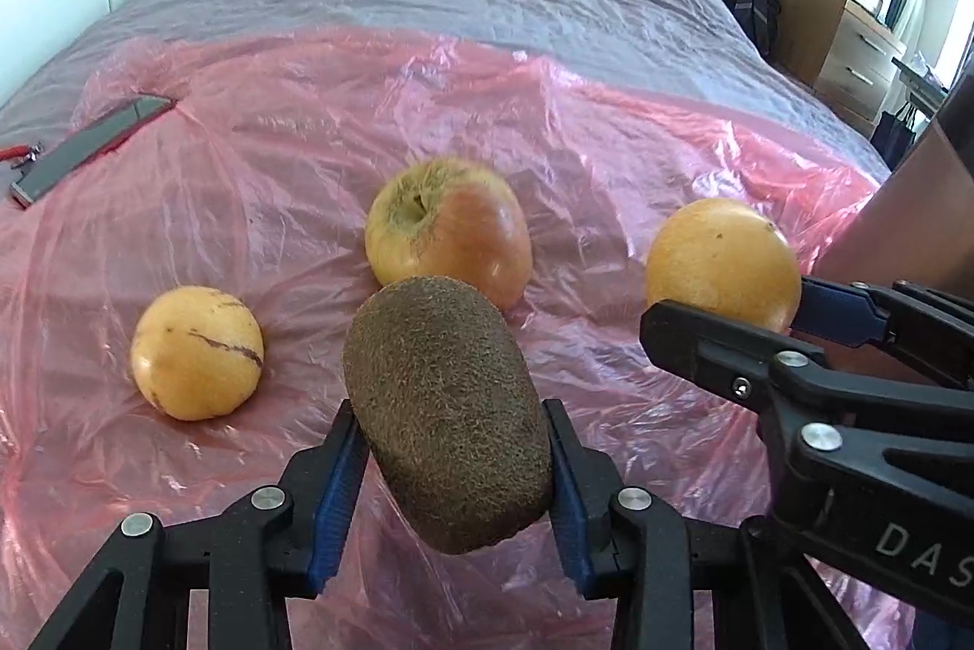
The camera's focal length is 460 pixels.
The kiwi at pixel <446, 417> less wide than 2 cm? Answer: No
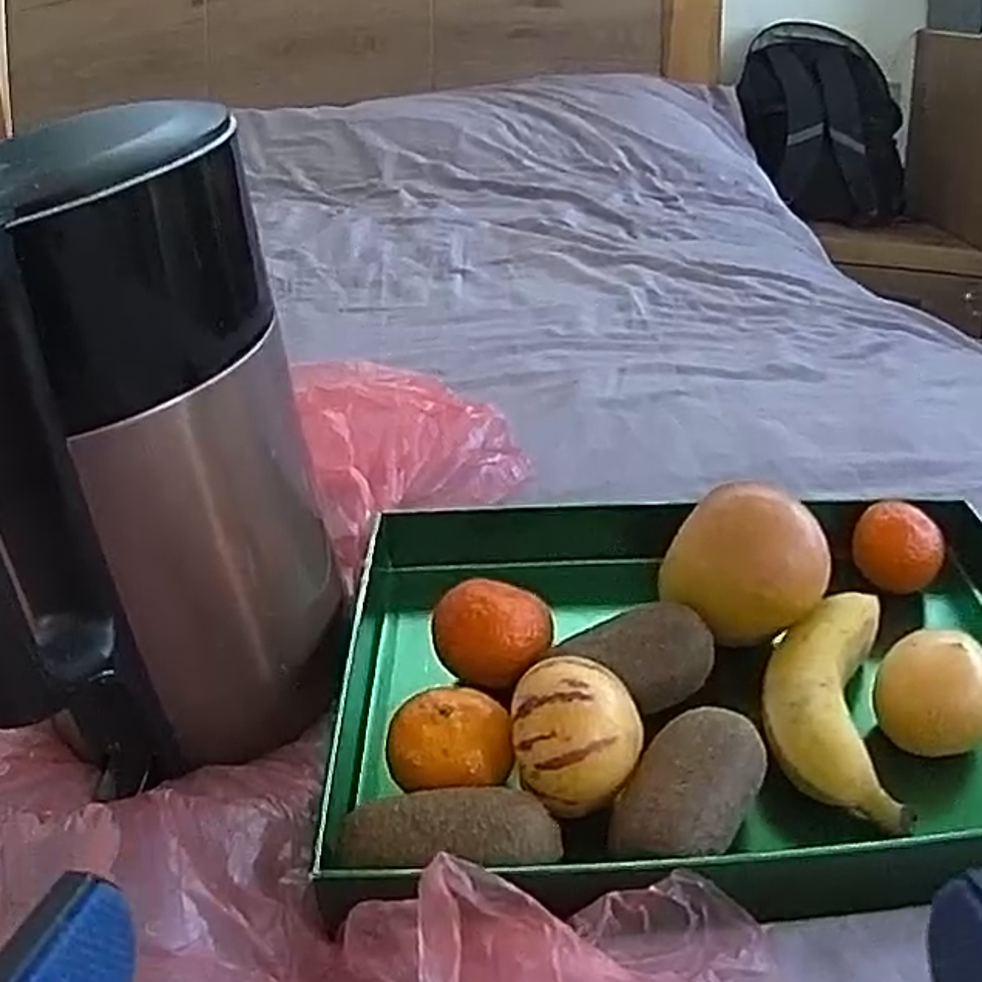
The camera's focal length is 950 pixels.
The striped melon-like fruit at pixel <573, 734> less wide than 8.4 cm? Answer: Yes
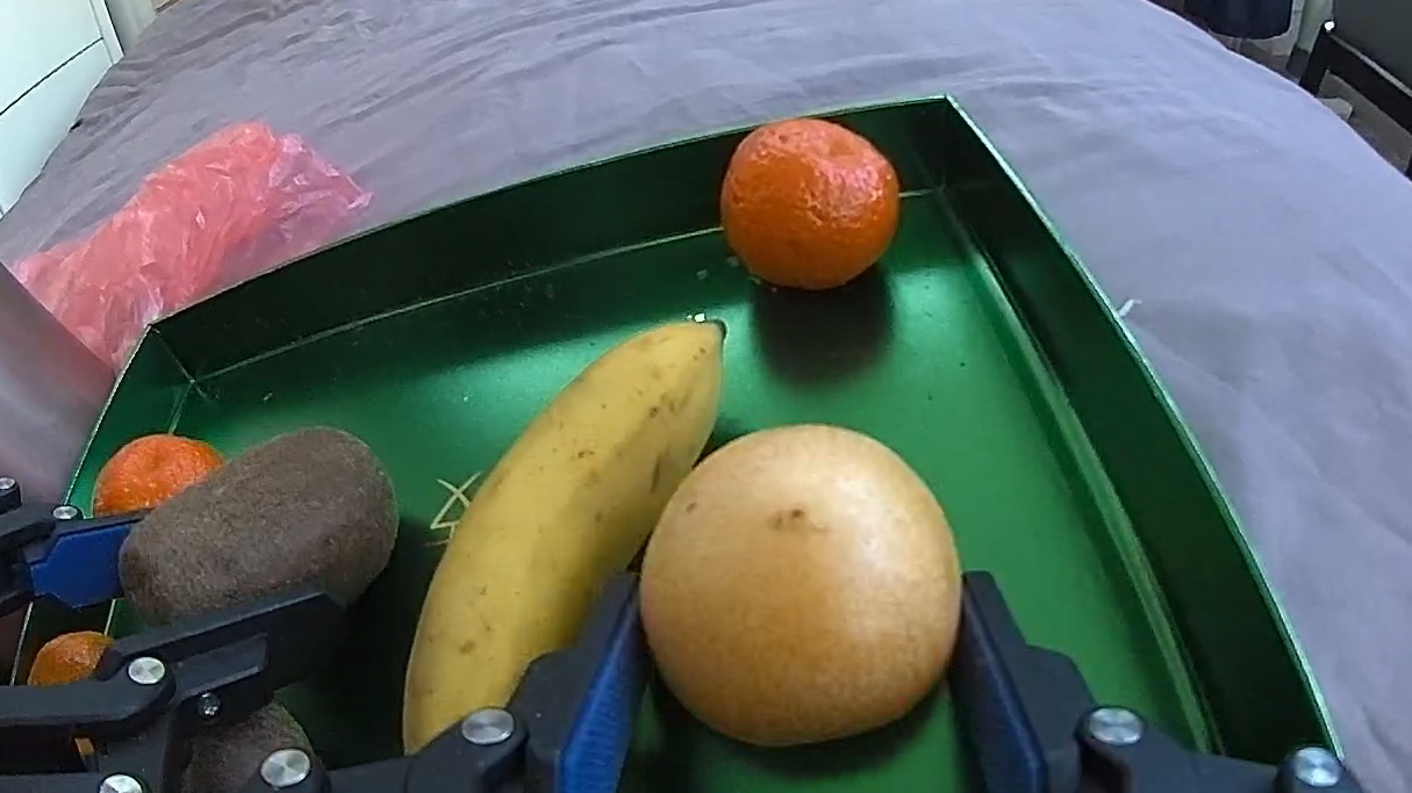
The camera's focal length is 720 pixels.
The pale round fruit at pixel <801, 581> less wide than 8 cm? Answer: Yes
